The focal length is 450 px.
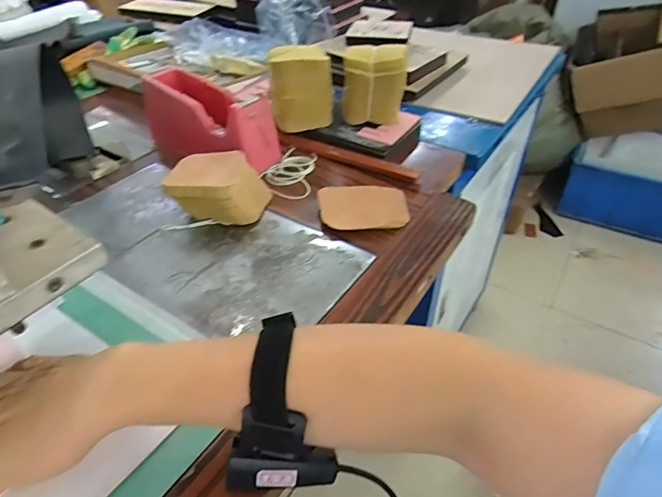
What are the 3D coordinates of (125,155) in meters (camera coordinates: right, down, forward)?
(-0.283, -0.128, 0.622)

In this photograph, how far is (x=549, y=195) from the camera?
184.9 cm

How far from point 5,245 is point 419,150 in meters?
0.505

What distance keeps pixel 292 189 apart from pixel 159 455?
339 mm

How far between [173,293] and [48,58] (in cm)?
34.6

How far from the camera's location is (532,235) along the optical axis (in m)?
1.735

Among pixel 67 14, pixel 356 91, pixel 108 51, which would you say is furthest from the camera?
pixel 67 14

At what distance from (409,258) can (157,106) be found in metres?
0.400

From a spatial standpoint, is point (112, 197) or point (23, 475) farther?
point (112, 197)

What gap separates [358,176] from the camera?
582 mm

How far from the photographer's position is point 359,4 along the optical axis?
932mm

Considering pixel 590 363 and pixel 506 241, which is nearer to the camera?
pixel 590 363

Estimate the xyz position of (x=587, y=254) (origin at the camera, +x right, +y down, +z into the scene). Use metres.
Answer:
(0.990, 0.024, 1.744)

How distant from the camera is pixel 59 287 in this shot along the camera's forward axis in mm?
310

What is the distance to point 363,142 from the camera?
0.617m

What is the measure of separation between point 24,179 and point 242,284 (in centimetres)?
20.5

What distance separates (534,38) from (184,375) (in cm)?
163.4

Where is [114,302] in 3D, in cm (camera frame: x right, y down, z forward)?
(-20.2, 5.1, 42.3)

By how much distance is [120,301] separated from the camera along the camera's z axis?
0.424 m

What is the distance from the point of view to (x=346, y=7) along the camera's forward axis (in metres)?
0.930

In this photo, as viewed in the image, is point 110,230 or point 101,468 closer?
point 101,468

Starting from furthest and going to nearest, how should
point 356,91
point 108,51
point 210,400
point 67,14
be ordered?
point 67,14, point 108,51, point 356,91, point 210,400

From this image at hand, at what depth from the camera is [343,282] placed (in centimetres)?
43.9
